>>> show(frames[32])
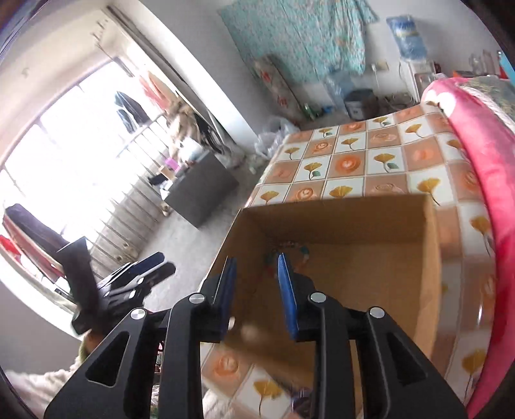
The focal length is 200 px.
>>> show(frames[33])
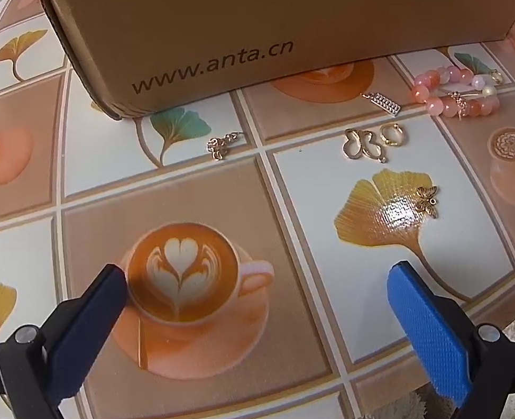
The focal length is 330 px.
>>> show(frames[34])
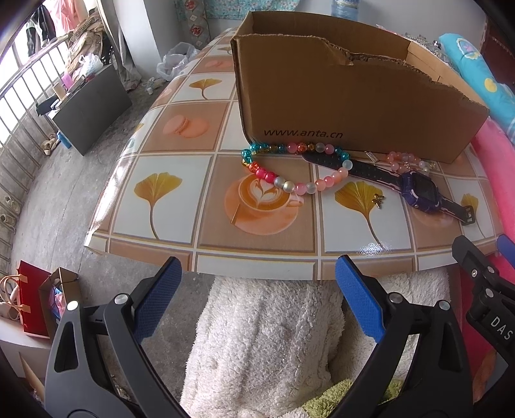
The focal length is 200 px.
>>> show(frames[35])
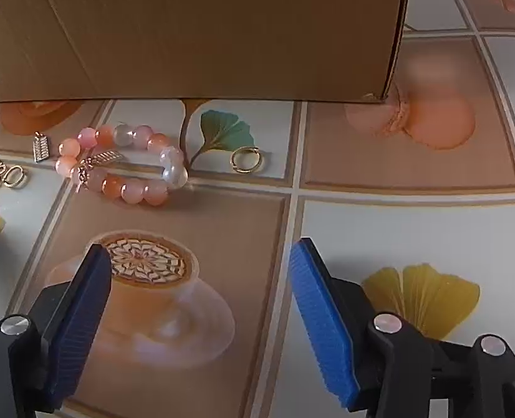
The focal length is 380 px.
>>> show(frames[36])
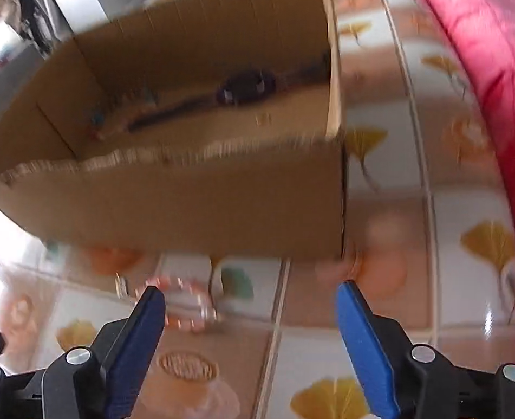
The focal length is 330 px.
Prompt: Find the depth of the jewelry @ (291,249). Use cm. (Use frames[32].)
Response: 37.1 cm

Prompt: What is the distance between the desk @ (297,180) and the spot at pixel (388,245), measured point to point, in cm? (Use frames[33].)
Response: 4.7 cm

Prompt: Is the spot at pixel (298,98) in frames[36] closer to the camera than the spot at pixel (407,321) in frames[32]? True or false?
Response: False

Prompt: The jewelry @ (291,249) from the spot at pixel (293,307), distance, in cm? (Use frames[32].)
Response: 30.1 cm

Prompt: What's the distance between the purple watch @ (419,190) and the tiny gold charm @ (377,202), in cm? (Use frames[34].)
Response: 5.1 cm

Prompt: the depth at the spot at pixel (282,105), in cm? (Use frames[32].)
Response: 171.8 cm

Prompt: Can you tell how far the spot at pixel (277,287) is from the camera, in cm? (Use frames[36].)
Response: 21.8 cm

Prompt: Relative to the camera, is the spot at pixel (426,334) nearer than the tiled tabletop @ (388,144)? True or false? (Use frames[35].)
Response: True

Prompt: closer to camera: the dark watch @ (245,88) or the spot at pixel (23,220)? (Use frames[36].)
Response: The spot at pixel (23,220)

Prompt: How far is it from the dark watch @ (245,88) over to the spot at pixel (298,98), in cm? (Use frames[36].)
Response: 5.4 cm

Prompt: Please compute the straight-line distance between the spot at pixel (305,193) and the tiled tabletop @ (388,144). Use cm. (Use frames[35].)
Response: 4.3 cm

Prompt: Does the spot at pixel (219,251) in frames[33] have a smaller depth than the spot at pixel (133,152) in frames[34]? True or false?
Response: True

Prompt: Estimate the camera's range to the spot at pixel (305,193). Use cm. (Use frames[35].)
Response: 14.8 cm

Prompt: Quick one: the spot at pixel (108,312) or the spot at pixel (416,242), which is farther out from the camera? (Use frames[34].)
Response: The spot at pixel (416,242)

